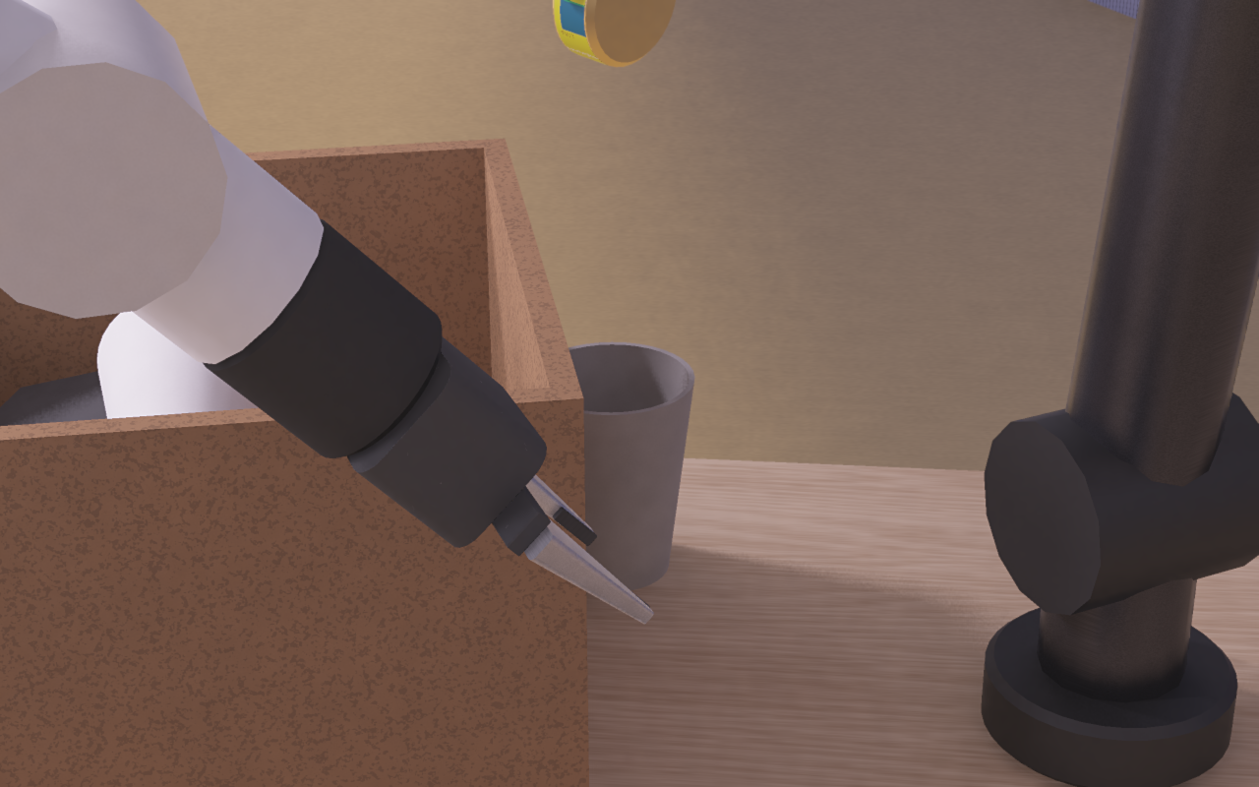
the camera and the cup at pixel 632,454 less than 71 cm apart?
no

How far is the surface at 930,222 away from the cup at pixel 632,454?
233.8 cm

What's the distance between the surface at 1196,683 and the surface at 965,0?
About 354.4 cm apart.

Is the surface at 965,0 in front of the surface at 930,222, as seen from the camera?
no

